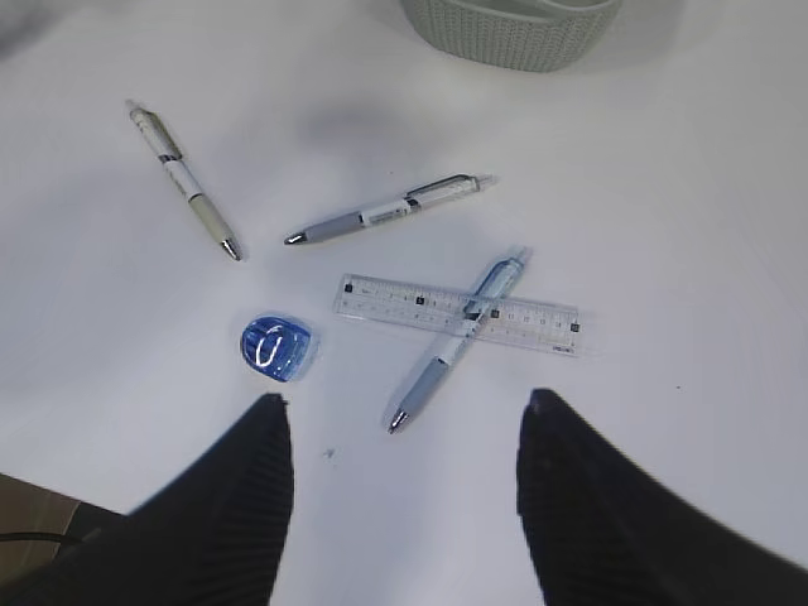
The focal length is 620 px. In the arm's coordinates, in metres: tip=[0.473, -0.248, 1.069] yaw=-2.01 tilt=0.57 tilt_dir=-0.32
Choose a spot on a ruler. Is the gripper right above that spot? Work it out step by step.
Ruler: pixel (546, 327)
Going straight down, the gripper lands at: (425, 380)
Offset right in the image ≈ 0.077 m
Offset up in the image ≈ 0.033 m
Image right, in the arm's axes = (cos(yaw), sin(yaw)) = (cos(-2.01), sin(-2.01)) = (-0.425, -0.905)
Image up, in the arm's axes = (-sin(yaw), cos(yaw)) = (0.905, -0.425)
Move = offset right · image right + offset up · image up = 0.077 · (-0.425, -0.905) + 0.033 · (0.905, -0.425) = (-0.003, -0.084) m
New position = tip + move = (0.473, -0.248) + (-0.003, -0.084) = (0.470, -0.332) m
Distance to move = √((-0.003)² + (-0.084)²) = 0.084 m
Lined up (within 0.02 m)? 0.084 ≥ 0.02, so no
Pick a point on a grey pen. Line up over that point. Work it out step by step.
Grey pen: pixel (147, 120)
Going straight down, the gripper lands at: (425, 380)
Offset right in the image ≈ -0.197 m
Offset up in the image ≈ 0.184 m
Image right, in the arm's axes = (cos(yaw), sin(yaw)) = (cos(-2.01), sin(-2.01)) = (-0.425, -0.905)
Image up, in the arm's axes = (-sin(yaw), cos(yaw)) = (0.905, -0.425)
Move = offset right · image right + offset up · image up = -0.197 · (-0.425, -0.905) + 0.184 · (0.905, -0.425) = (0.250, 0.100) m
New position = tip + move = (0.473, -0.248) + (0.250, 0.100) = (0.723, -0.148) m
Distance to move = √(0.250² + 0.100²) = 0.269 m
Lined up already (within 0.02 m)? 0.269 ≥ 0.02, so no
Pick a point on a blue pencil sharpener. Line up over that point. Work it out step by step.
Blue pencil sharpener: pixel (279, 347)
Going straight down, the gripper lands at: (425, 380)
Offset right in the image ≈ -0.092 m
Offset up in the image ≈ 0.021 m
Image right, in the arm's axes = (cos(yaw), sin(yaw)) = (cos(-2.01), sin(-2.01)) = (-0.425, -0.905)
Image up, in the arm's axes = (-sin(yaw), cos(yaw)) = (0.905, -0.425)
Move = offset right · image right + offset up · image up = -0.092 · (-0.425, -0.905) + 0.021 · (0.905, -0.425) = (0.058, 0.074) m
New position = tip + move = (0.473, -0.248) + (0.058, 0.074) = (0.531, -0.174) m
Distance to move = √(0.058² + 0.074²) = 0.094 m
Lined up already (within 0.02 m)? 0.094 ≥ 0.02, so no
